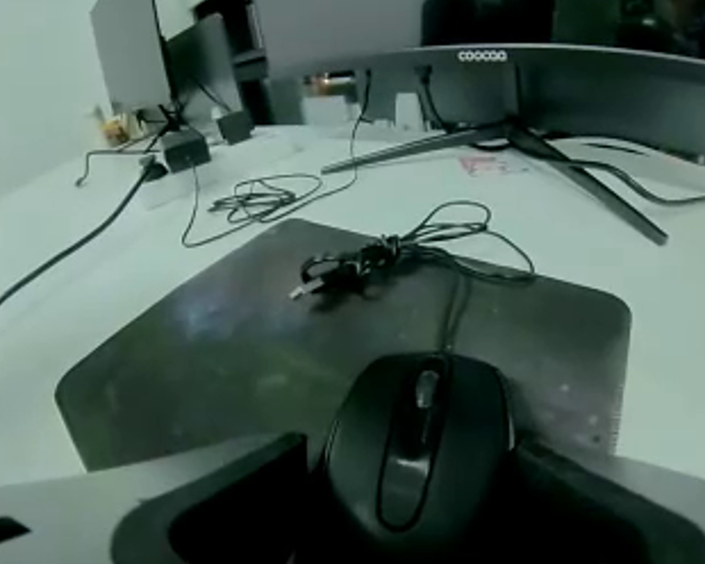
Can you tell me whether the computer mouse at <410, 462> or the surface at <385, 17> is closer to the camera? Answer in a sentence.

Of the computer mouse at <410, 462> and the surface at <385, 17>, the shallower in depth is the computer mouse at <410, 462>.

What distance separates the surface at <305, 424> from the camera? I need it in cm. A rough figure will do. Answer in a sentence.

Measured from the camera, the surface at <305, 424> is 13 cm away.

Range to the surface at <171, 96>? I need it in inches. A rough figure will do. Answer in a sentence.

The surface at <171, 96> appears at a camera distance of 27 in.

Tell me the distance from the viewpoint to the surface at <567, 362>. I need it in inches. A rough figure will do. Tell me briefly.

The surface at <567, 362> is at a depth of 5 in.

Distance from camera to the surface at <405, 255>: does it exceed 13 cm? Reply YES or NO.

YES

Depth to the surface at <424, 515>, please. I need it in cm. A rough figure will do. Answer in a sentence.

The camera is separated from the surface at <424, 515> by 7 cm.

